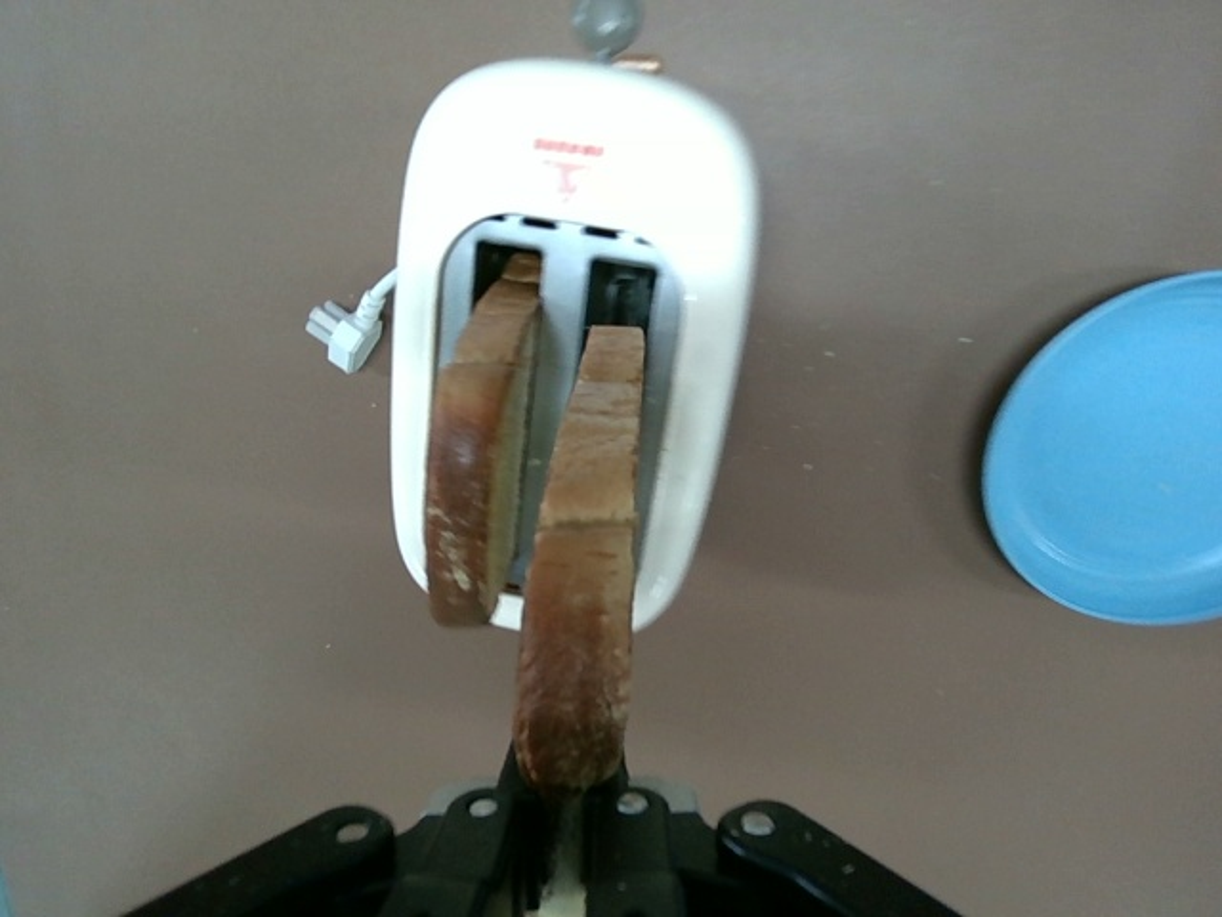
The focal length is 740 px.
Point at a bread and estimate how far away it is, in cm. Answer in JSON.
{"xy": [482, 396], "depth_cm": 21.5}
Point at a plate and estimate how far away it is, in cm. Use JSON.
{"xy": [1104, 440], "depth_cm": 40.8}
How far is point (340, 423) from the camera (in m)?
0.473
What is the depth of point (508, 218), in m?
0.258
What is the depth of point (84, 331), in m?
0.475
